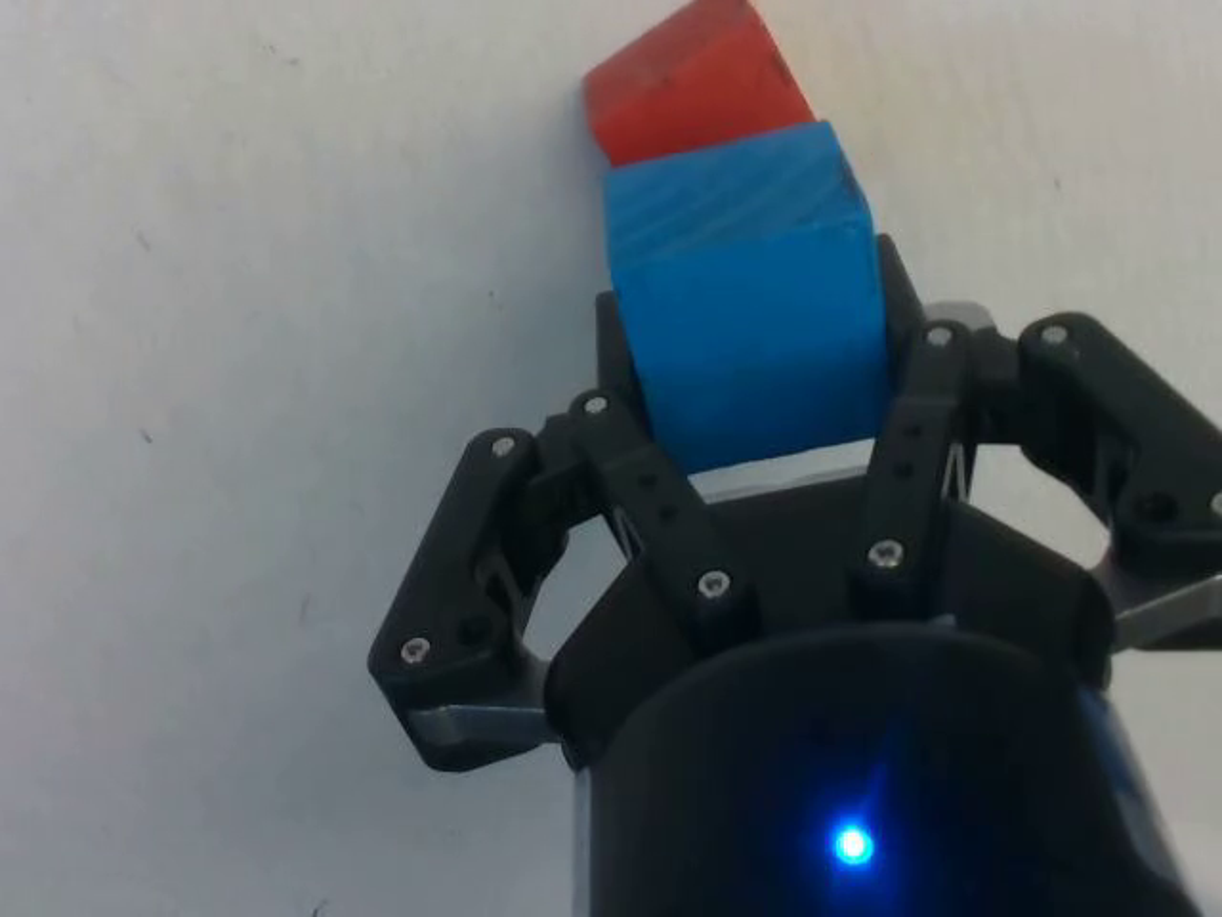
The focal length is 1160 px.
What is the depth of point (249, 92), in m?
0.329
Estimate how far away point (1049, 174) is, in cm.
35.4
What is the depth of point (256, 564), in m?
0.417
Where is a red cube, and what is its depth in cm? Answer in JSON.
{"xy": [692, 83], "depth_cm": 28.3}
